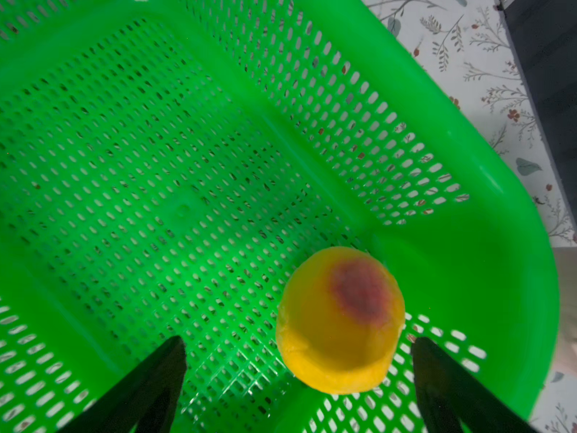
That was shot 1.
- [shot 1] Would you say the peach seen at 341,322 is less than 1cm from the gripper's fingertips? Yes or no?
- No.
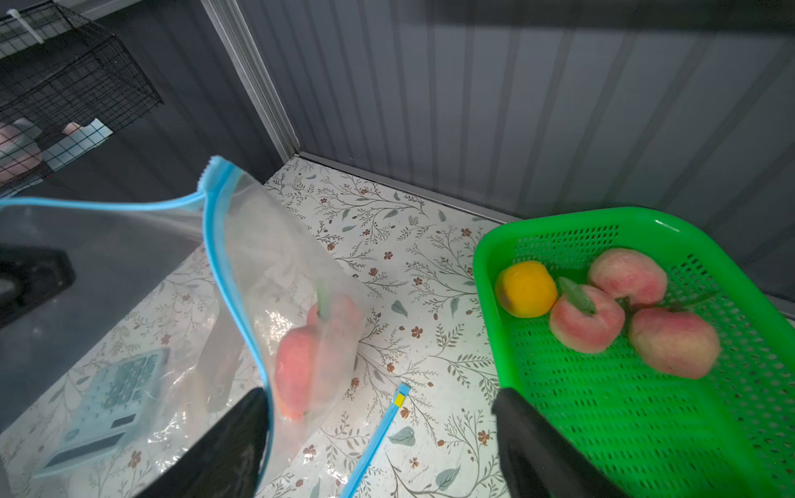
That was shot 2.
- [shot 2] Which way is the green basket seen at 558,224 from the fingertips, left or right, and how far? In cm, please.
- Best guess: 22.3cm to the right.
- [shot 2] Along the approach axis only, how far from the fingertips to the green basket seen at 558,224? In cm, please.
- 27.2cm or so.
